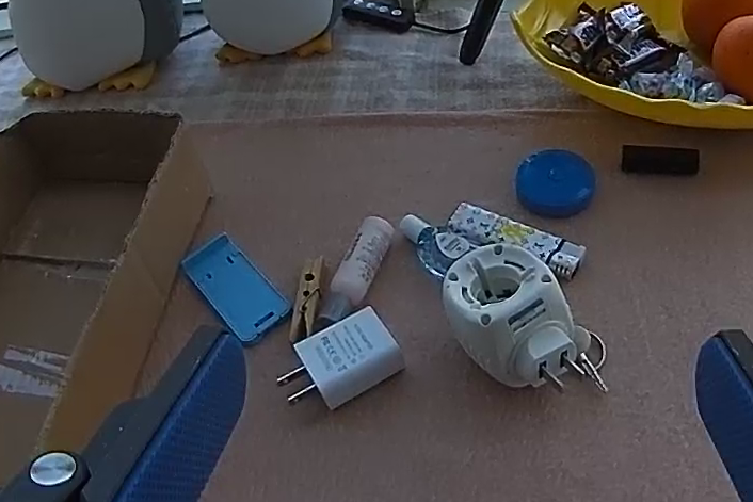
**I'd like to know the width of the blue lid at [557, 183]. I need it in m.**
Somewhere near 0.050 metres.

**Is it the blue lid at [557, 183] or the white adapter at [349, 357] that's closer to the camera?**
Closer: the white adapter

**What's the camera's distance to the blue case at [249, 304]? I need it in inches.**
I'd estimate 14.1 inches.

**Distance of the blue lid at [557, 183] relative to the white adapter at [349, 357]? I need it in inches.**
Approximately 6.6 inches.

